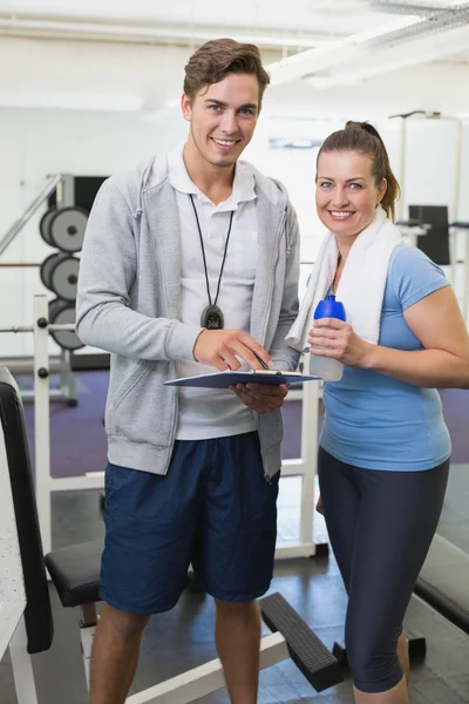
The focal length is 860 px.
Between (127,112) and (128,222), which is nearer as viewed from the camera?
(128,222)

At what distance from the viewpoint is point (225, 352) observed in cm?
162

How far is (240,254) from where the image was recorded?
183 cm

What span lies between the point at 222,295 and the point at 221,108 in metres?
0.38

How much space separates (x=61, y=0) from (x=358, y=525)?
5227mm

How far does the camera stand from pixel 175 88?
22.4 ft

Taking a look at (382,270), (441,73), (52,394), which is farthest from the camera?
(441,73)

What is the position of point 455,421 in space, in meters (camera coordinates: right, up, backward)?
(1.57, -0.50, -6.07)

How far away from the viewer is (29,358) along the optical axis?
23.8 feet

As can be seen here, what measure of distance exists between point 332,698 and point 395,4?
12.0 ft

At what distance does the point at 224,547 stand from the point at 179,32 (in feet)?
19.0

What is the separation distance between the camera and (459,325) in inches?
64.6

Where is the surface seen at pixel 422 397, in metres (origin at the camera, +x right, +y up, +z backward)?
(0.38, -0.09, -1.71)

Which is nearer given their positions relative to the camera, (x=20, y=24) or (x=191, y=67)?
(x=191, y=67)

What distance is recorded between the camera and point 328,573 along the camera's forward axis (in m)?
3.40

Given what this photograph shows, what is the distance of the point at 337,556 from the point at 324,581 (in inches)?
59.6

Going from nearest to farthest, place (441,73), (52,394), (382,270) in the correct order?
1. (382,270)
2. (52,394)
3. (441,73)

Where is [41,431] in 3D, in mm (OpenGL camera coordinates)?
(-708, -290, -3139)

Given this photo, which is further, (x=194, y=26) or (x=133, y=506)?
(x=194, y=26)

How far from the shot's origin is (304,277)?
12.6 ft

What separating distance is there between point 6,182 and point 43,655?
5696mm

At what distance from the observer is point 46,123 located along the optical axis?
767 centimetres

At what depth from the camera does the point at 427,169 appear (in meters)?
9.22
